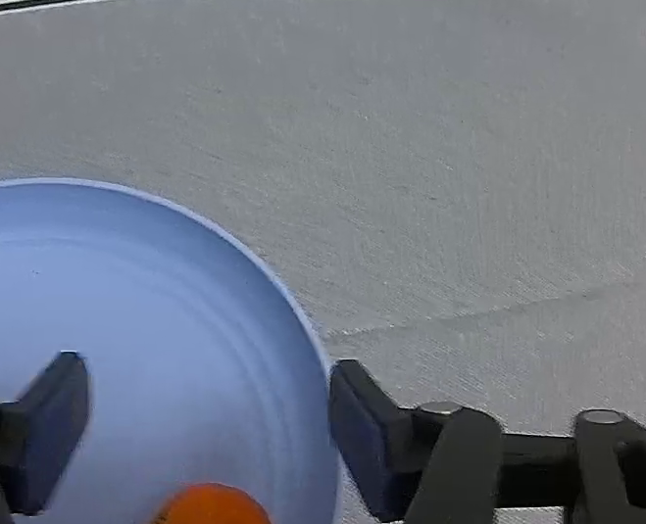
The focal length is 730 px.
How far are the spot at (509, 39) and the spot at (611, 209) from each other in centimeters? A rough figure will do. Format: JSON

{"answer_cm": 11}

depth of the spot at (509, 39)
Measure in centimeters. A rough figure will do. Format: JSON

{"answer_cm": 35}

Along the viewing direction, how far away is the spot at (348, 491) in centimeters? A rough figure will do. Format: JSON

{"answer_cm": 22}

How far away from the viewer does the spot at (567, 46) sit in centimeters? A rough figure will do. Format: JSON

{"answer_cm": 35}

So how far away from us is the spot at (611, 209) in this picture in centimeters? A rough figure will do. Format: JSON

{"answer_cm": 30}

